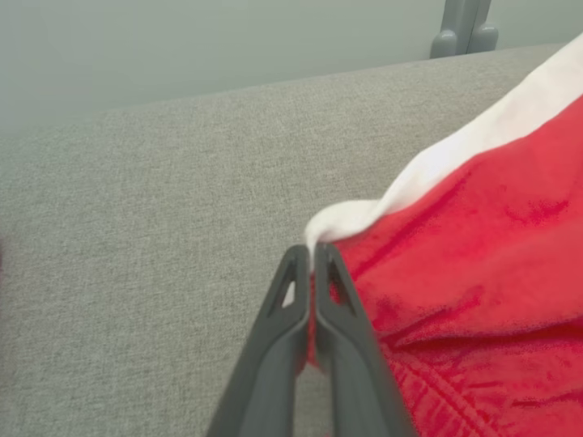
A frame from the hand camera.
> Which one is deeper in the image, the surface at x=61, y=134 or the surface at x=222, y=294?
[A] the surface at x=61, y=134 [B] the surface at x=222, y=294
[A] the surface at x=61, y=134
> For this image, is the surface at x=168, y=91 less than 36 centimeters away from the camera?
[A] Yes [B] No
[B] No
> Which is further into the scene, the surface at x=302, y=48 or the surface at x=88, y=322?
[A] the surface at x=302, y=48 [B] the surface at x=88, y=322
[A] the surface at x=302, y=48
> From where this photo was taken, how far away is the surface at x=129, y=414?
[A] 14.9 centimeters [B] 10.0 centimeters
[A] 14.9 centimeters
> Tell me the distance from the camera to the surface at x=555, y=313.
[A] 13.3 centimeters [B] 62.4 centimeters [C] 28.8 centimeters [D] 6.1 centimeters
[A] 13.3 centimeters
